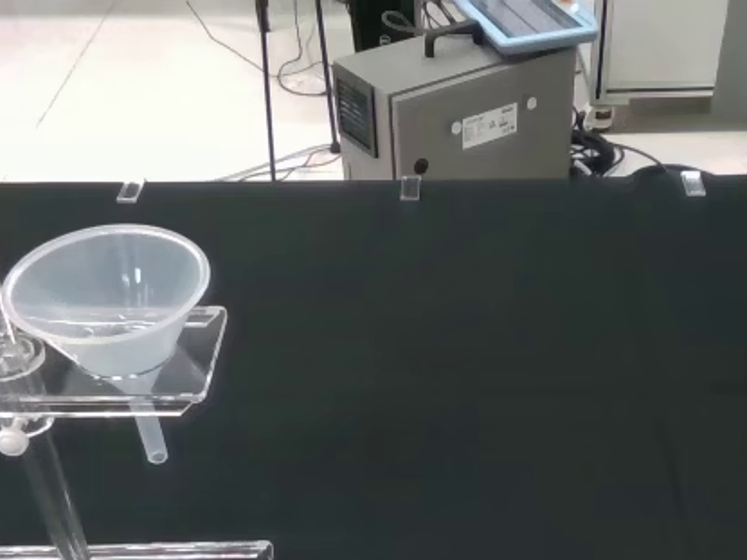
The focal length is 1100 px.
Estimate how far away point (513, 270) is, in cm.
92.3
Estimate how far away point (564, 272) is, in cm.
92.1
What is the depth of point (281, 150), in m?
2.382
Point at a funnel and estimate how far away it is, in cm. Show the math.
Pixel: (107, 298)
Edges: (68, 357), (136, 226)
Span in pixels = √((136 - 68)² + (357 - 226)²) = 148 px
Physical span ≈ 7.2 cm
Distance from the camera = focal length · physical span / span in pixels = 1100 · 7.2 / 148 = 53.5 cm
